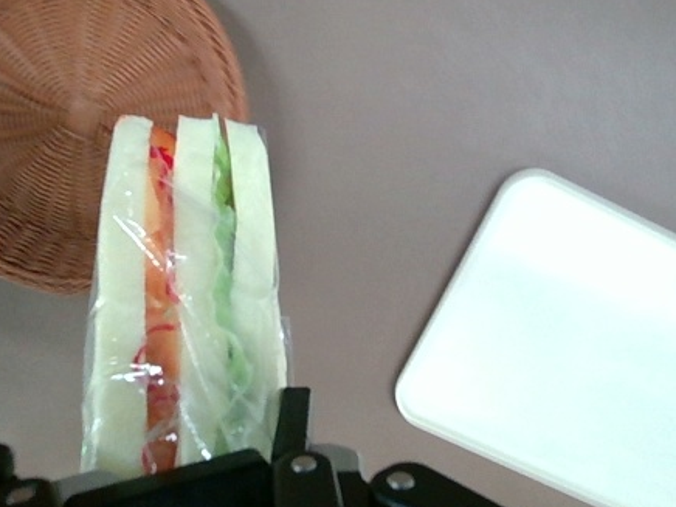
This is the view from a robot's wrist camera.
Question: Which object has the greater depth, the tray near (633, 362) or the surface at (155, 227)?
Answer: the tray near (633, 362)

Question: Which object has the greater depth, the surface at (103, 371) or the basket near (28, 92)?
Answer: the basket near (28, 92)

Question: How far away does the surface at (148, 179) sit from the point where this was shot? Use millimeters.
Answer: 167 mm

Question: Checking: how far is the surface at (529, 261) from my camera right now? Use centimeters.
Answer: 54.4 cm

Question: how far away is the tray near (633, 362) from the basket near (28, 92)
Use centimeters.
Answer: 59.9 cm

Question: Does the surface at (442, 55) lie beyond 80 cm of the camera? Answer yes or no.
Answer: no

